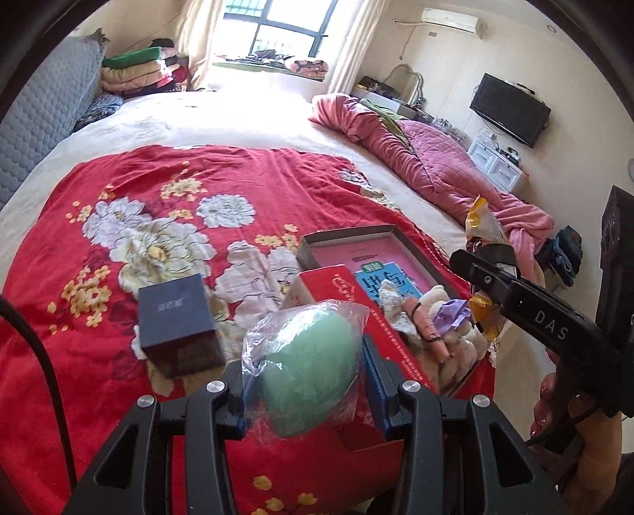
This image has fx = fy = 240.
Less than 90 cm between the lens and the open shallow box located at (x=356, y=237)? Yes.
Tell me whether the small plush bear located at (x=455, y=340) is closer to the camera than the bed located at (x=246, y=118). Yes.
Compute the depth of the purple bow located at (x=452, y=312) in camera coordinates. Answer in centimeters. Roughly 27.5 cm.
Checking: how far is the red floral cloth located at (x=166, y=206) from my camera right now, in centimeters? 36.9 cm or so.
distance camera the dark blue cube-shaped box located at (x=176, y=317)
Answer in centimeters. It's roughly 19.2 cm from the lens.
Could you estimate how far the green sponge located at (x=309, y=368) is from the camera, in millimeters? It's roughly 89 mm from the lens.
